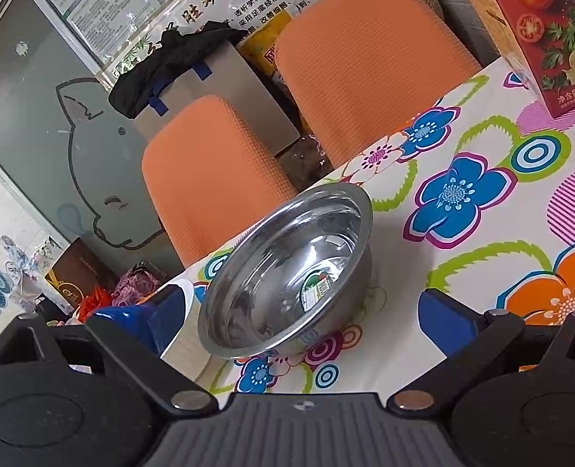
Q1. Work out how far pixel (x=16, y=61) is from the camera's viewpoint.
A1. About 1198 mm

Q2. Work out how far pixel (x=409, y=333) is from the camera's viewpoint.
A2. About 192 mm

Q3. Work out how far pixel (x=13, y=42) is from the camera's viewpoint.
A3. About 1147 mm

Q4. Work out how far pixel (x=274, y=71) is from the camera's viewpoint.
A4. About 1093 mm

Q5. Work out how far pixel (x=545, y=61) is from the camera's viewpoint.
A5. About 186 mm

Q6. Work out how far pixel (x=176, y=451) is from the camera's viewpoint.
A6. About 47 mm

